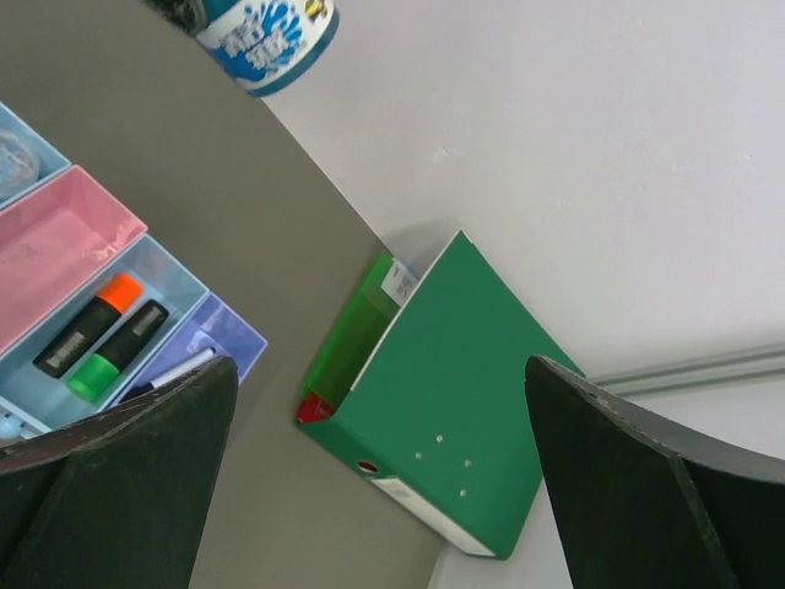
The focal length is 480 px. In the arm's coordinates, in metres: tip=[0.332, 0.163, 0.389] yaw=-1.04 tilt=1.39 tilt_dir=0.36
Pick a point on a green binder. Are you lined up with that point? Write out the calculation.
Green binder: pixel (432, 420)
Going straight down, the gripper lands at: (82, 466)
Error right in the image ≈ 0.319 m
Error up in the image ≈ 0.069 m
Image right, in the arm's axes = (cos(yaw), sin(yaw)) = (cos(-1.04), sin(-1.04)) = (0.506, -0.862)
Image up, in the arm's axes = (-sin(yaw), cos(yaw)) = (0.862, 0.506)
Move = error right · image right + error up · image up = 0.319 · (0.506, -0.862) + 0.069 · (0.862, 0.506) = (0.221, -0.240) m
Target = tip + move = (0.332, 0.163) + (0.221, -0.240) = (0.553, -0.077) m
Length of the move = √(0.221² + (-0.240)²) = 0.326 m
Lined up (within 0.02 m)? 0.326 ≥ 0.02, so no
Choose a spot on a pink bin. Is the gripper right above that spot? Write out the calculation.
Pink bin: pixel (69, 227)
Going straight down, the gripper lands at: (82, 466)
Error right in the image ≈ -0.064 m
Error up in the image ≈ 0.201 m
Image right, in the arm's axes = (cos(yaw), sin(yaw)) = (cos(-1.04), sin(-1.04)) = (0.506, -0.862)
Image up, in the arm's axes = (-sin(yaw), cos(yaw)) = (0.862, 0.506)
Move = error right · image right + error up · image up = -0.064 · (0.506, -0.862) + 0.201 · (0.862, 0.506) = (0.141, 0.157) m
Target = tip + move = (0.332, 0.163) + (0.141, 0.157) = (0.473, 0.320) m
Length of the move = √(0.141² + 0.157²) = 0.211 m
Lined up (within 0.02 m)? 0.211 ≥ 0.02, so no
